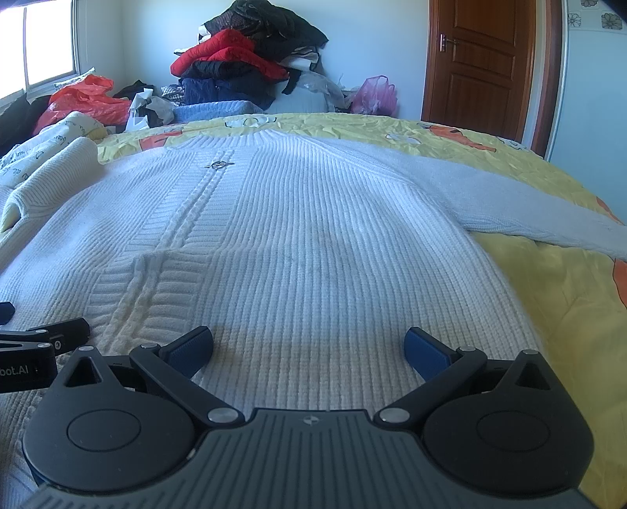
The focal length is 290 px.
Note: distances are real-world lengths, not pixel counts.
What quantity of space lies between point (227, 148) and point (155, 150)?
4.91 inches

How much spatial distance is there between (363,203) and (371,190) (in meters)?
0.027

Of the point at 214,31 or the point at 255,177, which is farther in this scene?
the point at 214,31

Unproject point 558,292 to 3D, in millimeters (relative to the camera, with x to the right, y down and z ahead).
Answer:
(187, 23, 160)

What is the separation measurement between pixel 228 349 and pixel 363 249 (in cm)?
10.8

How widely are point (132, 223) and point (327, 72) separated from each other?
6.914 ft

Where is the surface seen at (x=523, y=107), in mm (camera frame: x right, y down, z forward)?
(1674, -1209, 1587)

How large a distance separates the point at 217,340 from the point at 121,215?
191mm

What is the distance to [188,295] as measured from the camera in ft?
0.526

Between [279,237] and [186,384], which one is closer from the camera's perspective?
[186,384]

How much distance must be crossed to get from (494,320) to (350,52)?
2.200 m

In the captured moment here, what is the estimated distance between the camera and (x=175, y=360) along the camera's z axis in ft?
0.301

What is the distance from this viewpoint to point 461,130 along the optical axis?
1.761 feet

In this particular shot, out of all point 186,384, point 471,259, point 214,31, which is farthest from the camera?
point 214,31

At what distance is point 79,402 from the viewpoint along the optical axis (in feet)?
0.155

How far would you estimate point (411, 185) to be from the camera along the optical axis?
24.8 centimetres

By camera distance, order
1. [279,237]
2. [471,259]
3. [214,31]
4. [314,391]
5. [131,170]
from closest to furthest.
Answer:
[314,391]
[471,259]
[279,237]
[131,170]
[214,31]

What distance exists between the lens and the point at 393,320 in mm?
149

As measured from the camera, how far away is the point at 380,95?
1.618 m

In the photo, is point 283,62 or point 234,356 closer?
point 234,356

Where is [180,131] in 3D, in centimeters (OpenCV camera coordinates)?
(-26.0, -26.4, 50.6)

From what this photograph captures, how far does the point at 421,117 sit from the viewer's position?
6.213 feet

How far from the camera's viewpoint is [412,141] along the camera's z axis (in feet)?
1.389
